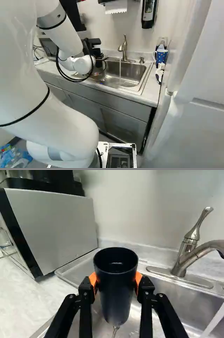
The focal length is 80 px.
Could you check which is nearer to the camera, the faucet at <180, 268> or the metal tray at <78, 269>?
the faucet
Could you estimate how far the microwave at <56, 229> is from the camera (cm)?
33.6 cm
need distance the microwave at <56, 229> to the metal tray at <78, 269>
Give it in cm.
20.3 cm
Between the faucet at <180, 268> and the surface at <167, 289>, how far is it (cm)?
11.0 cm
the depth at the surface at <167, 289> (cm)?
36.8 cm
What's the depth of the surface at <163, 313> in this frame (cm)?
10.1 cm
